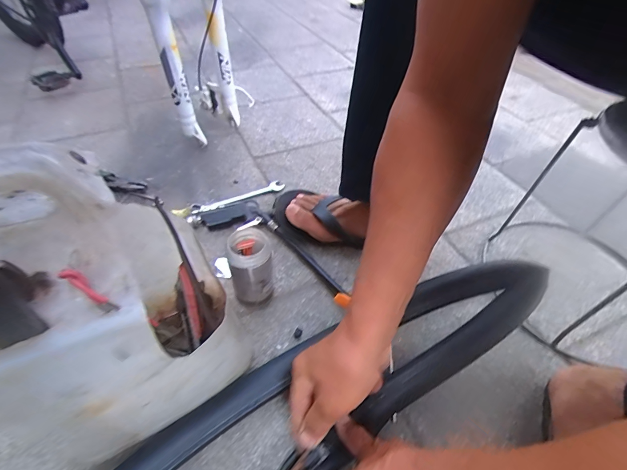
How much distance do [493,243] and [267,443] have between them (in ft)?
1.610

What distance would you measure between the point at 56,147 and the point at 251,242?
0.837 m

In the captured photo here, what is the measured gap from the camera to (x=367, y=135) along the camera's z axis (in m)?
0.507

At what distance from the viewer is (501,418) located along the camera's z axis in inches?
16.06

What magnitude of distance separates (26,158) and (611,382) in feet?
1.762

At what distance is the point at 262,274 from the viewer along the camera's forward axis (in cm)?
44.2

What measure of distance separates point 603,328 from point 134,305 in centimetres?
62.2

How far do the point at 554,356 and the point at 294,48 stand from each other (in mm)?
1462

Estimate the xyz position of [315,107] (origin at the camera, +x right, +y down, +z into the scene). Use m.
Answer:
(0.007, -0.382, 1.001)

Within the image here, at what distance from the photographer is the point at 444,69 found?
10.72 inches

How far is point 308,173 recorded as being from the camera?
0.750 m

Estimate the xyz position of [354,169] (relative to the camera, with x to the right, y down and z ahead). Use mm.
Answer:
(63, -101, 516)

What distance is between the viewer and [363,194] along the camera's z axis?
534 mm

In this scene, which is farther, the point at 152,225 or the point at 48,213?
the point at 152,225

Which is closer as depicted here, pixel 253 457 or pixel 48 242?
pixel 48 242

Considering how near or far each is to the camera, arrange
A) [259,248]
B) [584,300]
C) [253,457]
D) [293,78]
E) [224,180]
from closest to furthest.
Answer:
[253,457] < [259,248] < [584,300] < [224,180] < [293,78]

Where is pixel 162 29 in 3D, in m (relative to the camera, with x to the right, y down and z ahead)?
(-0.328, -0.449, 0.729)

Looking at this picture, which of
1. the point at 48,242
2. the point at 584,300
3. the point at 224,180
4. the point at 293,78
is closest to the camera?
the point at 48,242

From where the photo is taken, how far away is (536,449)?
0.230 m

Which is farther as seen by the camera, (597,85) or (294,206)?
(294,206)

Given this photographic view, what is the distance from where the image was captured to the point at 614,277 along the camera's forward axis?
56.4 centimetres

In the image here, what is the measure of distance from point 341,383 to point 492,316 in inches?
8.43

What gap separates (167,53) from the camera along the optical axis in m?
0.743
